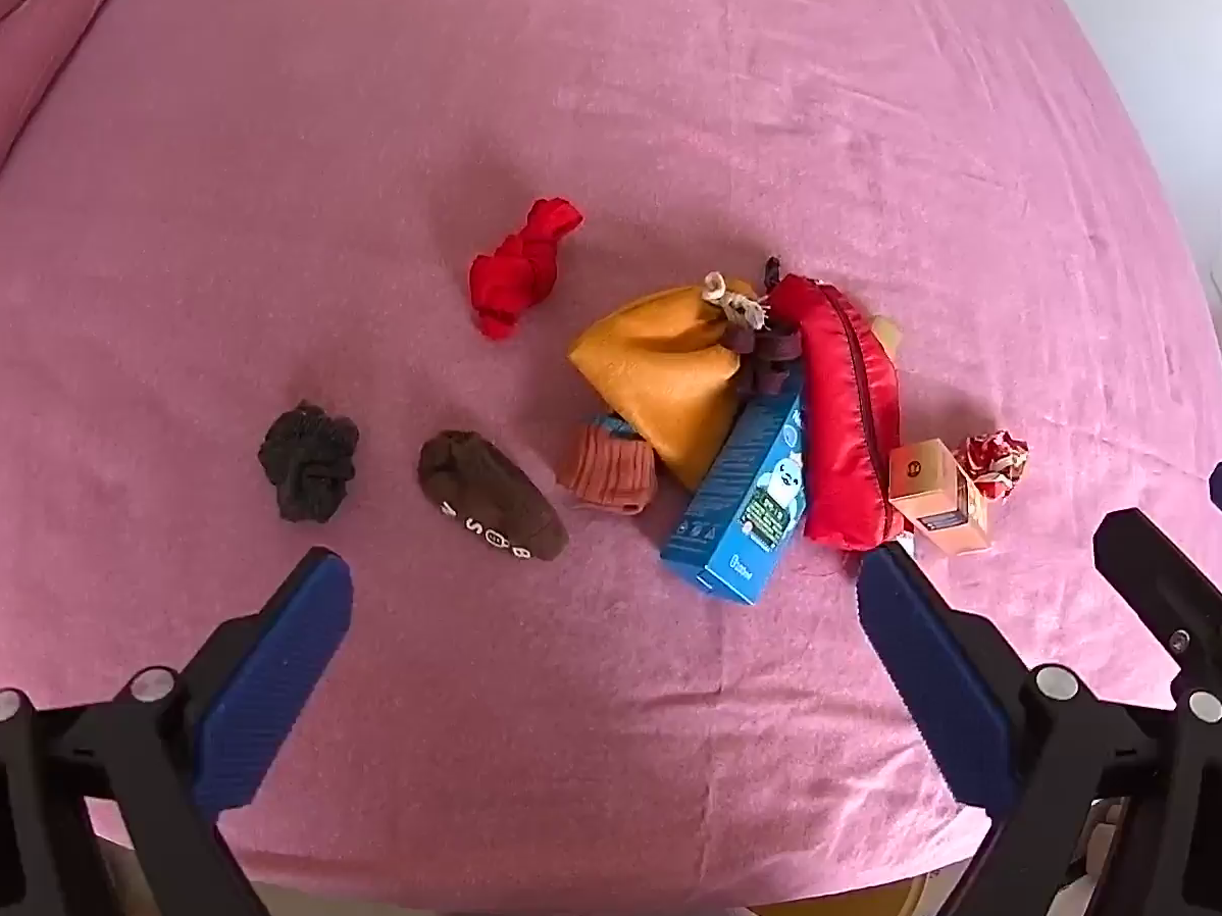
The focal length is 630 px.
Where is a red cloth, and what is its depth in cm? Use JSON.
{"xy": [508, 282], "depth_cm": 37.6}
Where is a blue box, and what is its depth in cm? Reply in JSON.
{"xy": [734, 530], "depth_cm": 32.5}
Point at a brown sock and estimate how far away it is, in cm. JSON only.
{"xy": [462, 470], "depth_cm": 34.3}
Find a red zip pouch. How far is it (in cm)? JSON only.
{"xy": [854, 419], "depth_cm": 35.5}
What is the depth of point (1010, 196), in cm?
57.0
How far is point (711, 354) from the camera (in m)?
0.366
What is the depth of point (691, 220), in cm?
45.9
